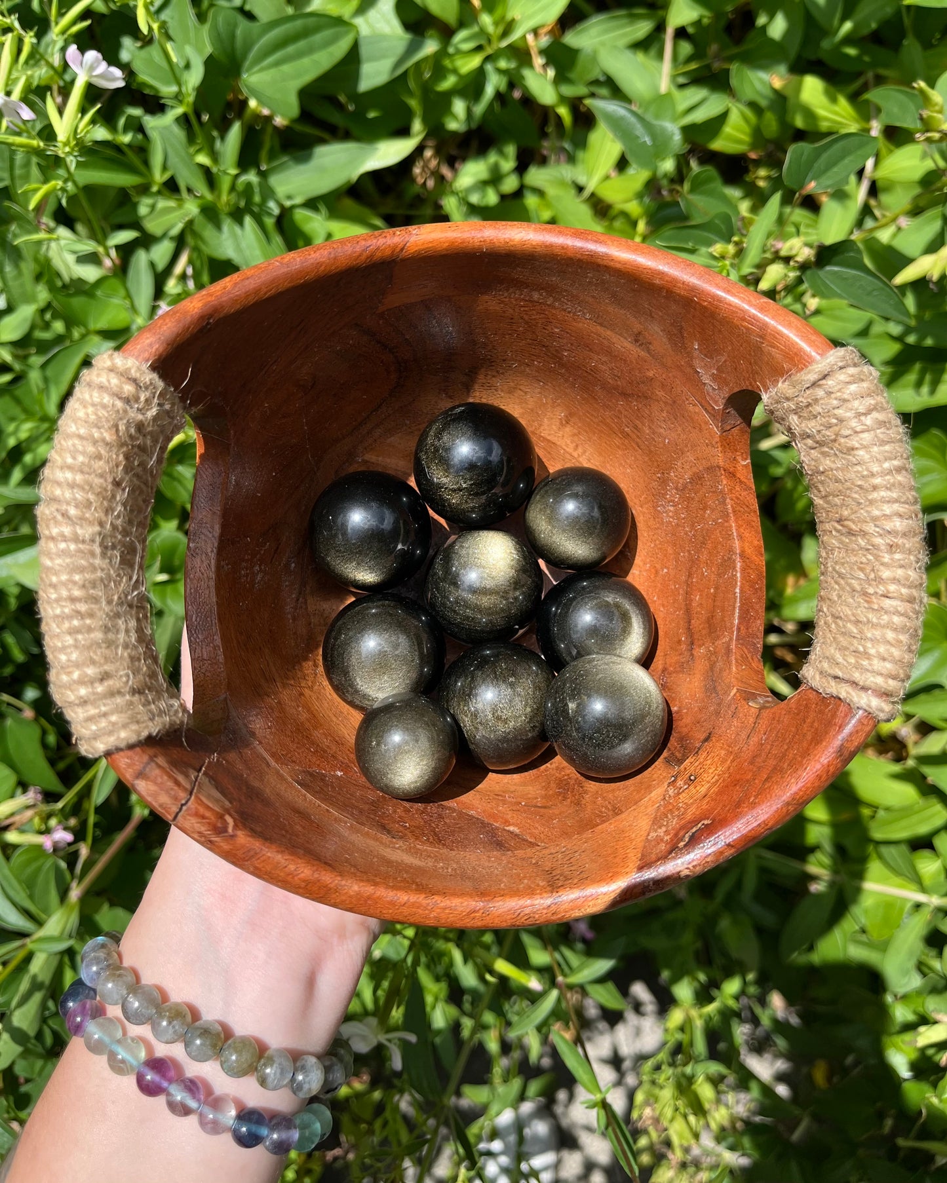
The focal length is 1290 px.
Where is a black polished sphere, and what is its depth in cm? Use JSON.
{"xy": [499, 703], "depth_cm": 30.7}
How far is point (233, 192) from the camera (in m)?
0.33
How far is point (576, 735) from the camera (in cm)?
29.5
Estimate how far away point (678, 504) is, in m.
0.32
